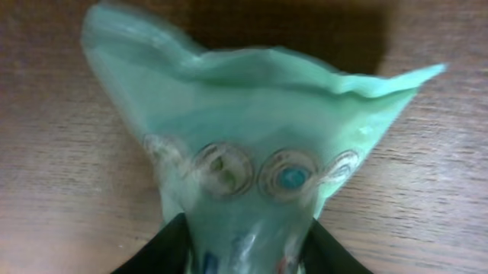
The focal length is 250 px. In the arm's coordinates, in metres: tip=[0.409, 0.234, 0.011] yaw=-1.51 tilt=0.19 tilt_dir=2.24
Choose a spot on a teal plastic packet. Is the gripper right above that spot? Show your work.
Teal plastic packet: at (258, 125)
Spot straight below the gripper: (248, 194)
Offset right in the image ≈ 0.005 m
Offset up in the image ≈ 0.046 m
Image right, in the arm's axes = (cos(yaw), sin(yaw)) = (cos(-1.51), sin(-1.51)) = (0.061, -0.998)
Image up, in the arm's axes = (-sin(yaw), cos(yaw)) = (0.998, 0.061)
Move = offset right × image right + offset up × image up = 0.005 × (0.061, -0.998) + 0.046 × (0.998, 0.061) = (0.046, -0.002) m
New position = tip + move = (0.409, 0.234) + (0.046, -0.002) = (0.455, 0.232) m
Length of the move = √(0.046² + (-0.002)²) = 0.046 m
Lined up (within 0.02 m)? 0.046 ≥ 0.02, so no
